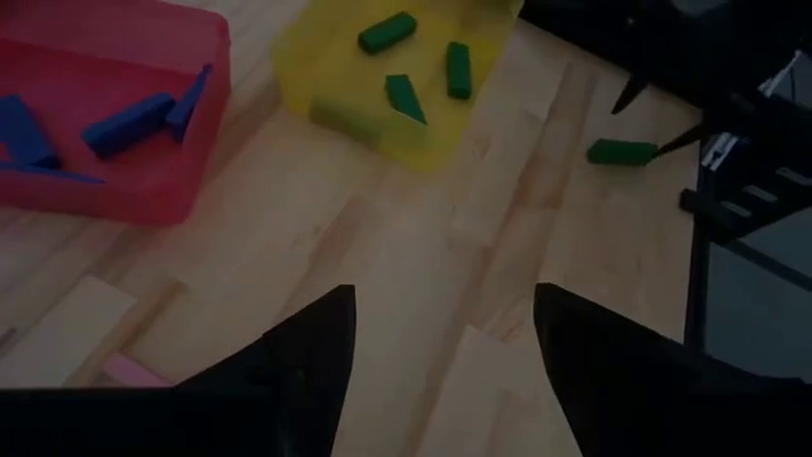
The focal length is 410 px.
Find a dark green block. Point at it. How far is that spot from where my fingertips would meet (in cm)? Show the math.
Where the fingertips would meet: pixel (446, 303), depth ≈ 11.0 cm
Dark green block: pixel (610, 152), depth ≈ 45.3 cm
Forward = object depth − fingertip depth = 45.3 − 11.0 = 34.3 cm
Right of the fingertips ≈ 21.4 cm
Down from the fingertips ≈ -10.7 cm
Total distance = √(forward² + right² + down²) = √(34.3² + 21.4² + (-10.7)²) = 41.8 cm
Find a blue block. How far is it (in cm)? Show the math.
Pixel: (124, 128)
Edge pixels: (90, 146), (174, 102)
Apparent size = √((174 − 90)² + (146 − 102)²) = 95 px
Real size ≈ 7.4 cm
Depth = focal length × real size / apparent size = 410 × 7.4 / 95 = 31.9 cm
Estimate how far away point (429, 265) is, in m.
0.361
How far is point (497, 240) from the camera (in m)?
0.389
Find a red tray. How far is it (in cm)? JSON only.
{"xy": [94, 52], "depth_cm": 38.8}
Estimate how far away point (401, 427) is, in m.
0.298
